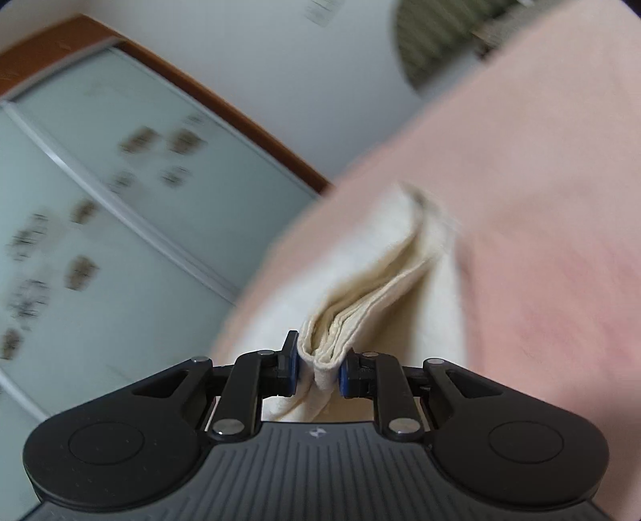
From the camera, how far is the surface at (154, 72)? 127.9 centimetres.
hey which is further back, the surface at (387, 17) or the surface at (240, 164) The surface at (240, 164).
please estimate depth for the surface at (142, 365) 81.4 centimetres.
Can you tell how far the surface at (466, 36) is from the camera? 82.1 centimetres.
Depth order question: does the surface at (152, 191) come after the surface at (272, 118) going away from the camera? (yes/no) No.
